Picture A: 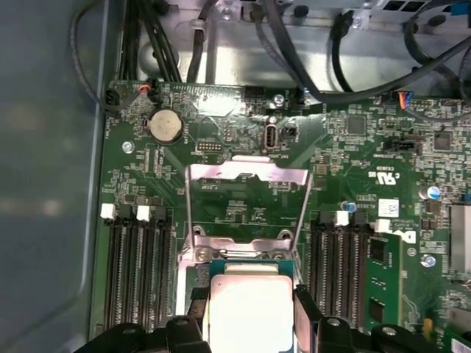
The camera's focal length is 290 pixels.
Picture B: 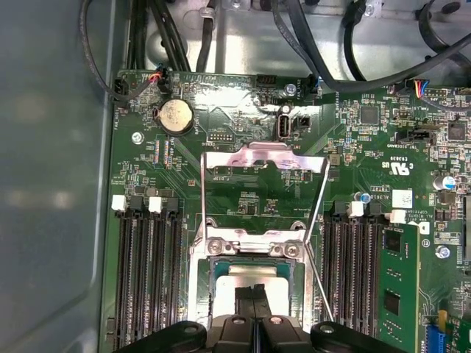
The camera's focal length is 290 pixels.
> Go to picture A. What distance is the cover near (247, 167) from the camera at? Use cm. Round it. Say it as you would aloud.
nineteen centimetres
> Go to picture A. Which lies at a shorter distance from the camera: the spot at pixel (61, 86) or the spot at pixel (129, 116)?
the spot at pixel (61, 86)
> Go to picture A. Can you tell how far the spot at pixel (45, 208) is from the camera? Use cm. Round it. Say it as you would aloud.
thirteen centimetres
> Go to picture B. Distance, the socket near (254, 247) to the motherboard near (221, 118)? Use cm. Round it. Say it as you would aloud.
eight centimetres
